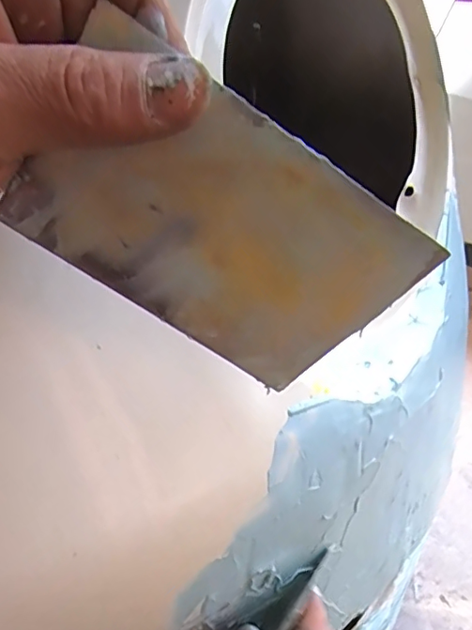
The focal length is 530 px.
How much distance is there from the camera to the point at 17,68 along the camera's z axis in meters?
0.132

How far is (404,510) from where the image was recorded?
16.56 inches

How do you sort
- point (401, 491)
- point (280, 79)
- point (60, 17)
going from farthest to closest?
point (280, 79) > point (401, 491) > point (60, 17)

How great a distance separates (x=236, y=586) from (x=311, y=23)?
100.9cm

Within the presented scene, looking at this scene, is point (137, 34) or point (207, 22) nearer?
point (137, 34)

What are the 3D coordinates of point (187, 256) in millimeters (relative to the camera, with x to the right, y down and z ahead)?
(-16, -20, 179)

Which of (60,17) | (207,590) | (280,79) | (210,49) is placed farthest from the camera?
(280,79)

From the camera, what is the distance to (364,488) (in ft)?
1.105

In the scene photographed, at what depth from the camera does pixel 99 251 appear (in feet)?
0.583

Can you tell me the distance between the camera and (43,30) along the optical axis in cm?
14.9

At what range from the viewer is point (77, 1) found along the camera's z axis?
149mm

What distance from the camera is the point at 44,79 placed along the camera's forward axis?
13.5 centimetres

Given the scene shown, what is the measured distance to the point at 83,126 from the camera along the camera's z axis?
14.2 cm

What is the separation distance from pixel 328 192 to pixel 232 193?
31 mm

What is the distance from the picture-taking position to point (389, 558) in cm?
42.9

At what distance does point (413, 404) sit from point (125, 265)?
245 mm

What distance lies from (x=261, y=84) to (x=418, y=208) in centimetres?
73.6

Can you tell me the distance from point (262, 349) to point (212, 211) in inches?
2.04

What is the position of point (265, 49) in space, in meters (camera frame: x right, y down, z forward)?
(0.055, -0.500, 1.013)

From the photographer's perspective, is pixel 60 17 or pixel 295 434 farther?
pixel 295 434

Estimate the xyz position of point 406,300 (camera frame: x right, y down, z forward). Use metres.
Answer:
(0.122, -0.010, 0.382)

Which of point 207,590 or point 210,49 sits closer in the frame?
point 207,590

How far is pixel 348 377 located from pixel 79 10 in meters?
0.234
